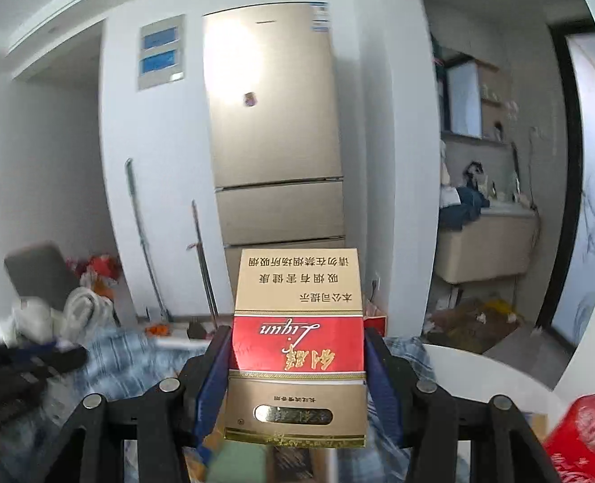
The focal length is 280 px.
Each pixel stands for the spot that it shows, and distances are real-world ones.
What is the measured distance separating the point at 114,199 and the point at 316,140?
4.594ft

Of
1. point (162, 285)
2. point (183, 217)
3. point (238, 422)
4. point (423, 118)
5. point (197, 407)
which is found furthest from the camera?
point (162, 285)

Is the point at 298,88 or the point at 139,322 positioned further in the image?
the point at 139,322

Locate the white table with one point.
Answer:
[497, 374]

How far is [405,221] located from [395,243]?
0.116m

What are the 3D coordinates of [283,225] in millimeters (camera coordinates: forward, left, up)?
(1134, 57, 66)

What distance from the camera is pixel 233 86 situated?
3.131ft

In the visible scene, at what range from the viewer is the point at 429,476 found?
39mm

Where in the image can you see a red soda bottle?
[586, 428]

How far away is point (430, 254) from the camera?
128.1cm

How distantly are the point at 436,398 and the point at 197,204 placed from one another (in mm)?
1669

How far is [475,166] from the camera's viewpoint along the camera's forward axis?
138.4cm

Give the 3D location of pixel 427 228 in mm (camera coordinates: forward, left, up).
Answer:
(1239, -630, 72)

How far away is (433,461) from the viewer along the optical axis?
0.042m

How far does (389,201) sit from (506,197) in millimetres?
1041

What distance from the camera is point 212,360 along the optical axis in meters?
0.086

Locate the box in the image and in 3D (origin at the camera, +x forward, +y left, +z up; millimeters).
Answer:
[268, 463], at (247, 34, -263)

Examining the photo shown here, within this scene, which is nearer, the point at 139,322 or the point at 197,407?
the point at 197,407

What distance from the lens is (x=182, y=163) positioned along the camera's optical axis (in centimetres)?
150.5

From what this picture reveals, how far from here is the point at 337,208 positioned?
3.670ft
